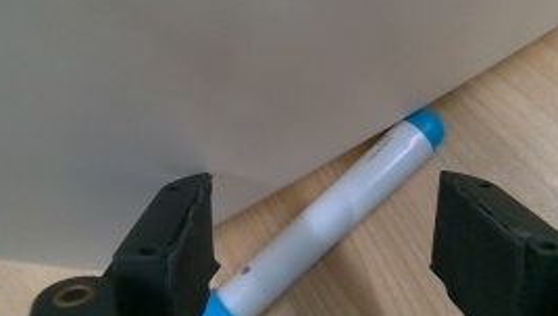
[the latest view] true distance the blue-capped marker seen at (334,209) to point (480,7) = 68 millimetres.
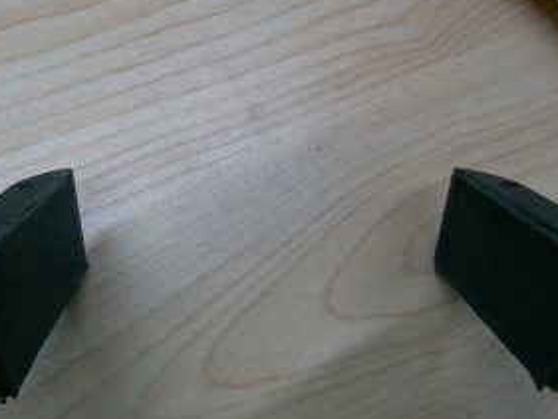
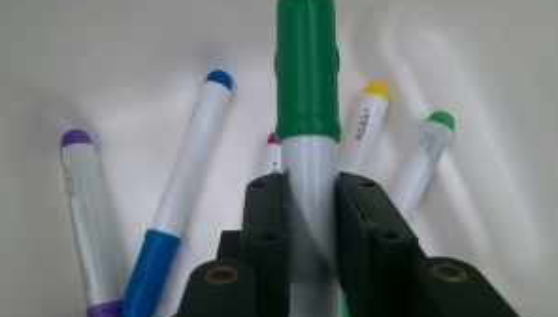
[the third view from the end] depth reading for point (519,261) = 69 millimetres.
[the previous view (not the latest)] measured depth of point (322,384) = 91 millimetres.
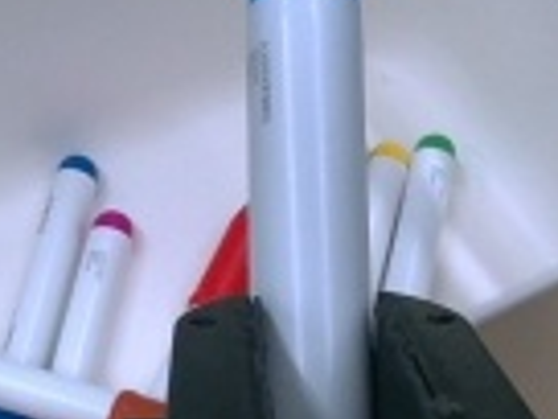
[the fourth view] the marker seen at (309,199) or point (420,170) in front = The marker seen at (309,199).
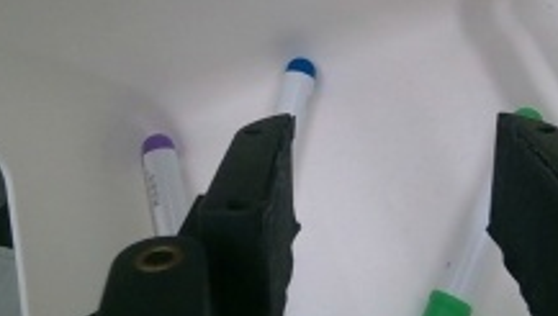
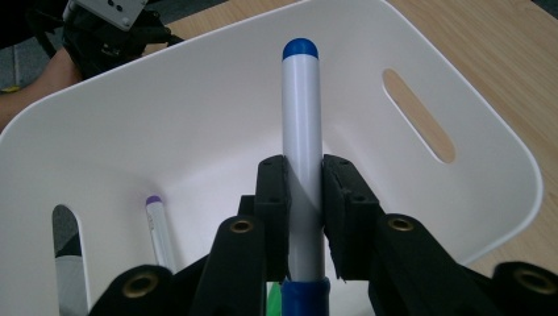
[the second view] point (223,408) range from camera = 87 millimetres.
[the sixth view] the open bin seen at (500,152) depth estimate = 149 millimetres.
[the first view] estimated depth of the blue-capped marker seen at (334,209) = 140 millimetres.
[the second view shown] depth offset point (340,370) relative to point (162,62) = -28 millimetres.
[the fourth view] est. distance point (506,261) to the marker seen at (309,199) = 211 millimetres.
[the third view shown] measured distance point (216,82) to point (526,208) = 171 millimetres.
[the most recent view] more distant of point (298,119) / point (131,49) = Point (131,49).
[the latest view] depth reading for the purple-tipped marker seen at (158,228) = 268 millimetres.
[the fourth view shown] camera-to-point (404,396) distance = 86 millimetres.
